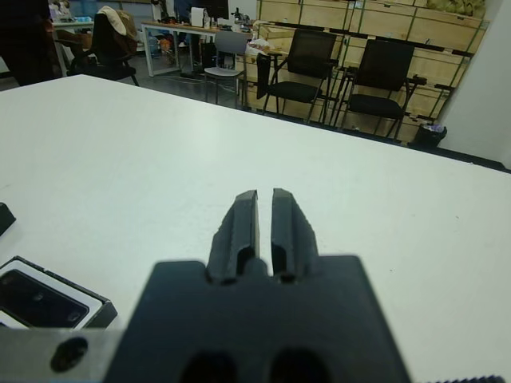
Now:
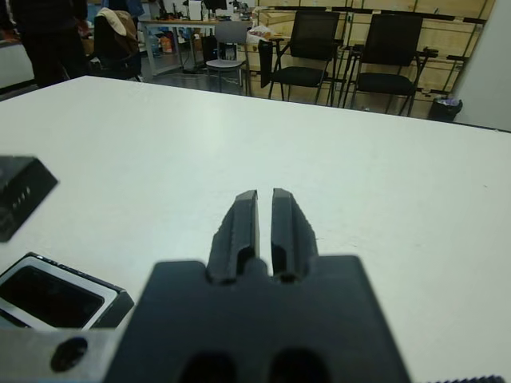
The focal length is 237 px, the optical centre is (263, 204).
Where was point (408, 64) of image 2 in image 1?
[398, 89]
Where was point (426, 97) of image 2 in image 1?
[413, 122]
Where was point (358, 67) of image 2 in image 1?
[350, 88]
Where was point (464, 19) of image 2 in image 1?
[453, 51]
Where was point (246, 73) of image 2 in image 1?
[243, 83]
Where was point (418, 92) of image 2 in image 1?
[406, 116]
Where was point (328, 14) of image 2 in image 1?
[326, 35]
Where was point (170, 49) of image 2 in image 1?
[169, 51]
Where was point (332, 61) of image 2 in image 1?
[327, 79]
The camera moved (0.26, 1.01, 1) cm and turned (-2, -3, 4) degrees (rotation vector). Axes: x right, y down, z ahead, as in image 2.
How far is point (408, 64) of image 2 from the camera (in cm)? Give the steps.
In image 1: (398, 89)
Lens distortion: small
With the camera's turn undone = (398, 89) rotated by (2, 3, -4) degrees = (409, 65)
Parallax in x = 409 − 408 = 1 px, too small to triangulate
Depth by eye ≈ 200.4 cm
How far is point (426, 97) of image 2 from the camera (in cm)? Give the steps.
In image 1: (413, 122)
Lens distortion: small
With the camera's turn undone = (413, 122) rotated by (2, 3, -4) degrees = (426, 98)
Parallax in y = 98 − 97 = 1 px, too small to triangulate
Depth by eye ≈ 222.2 cm
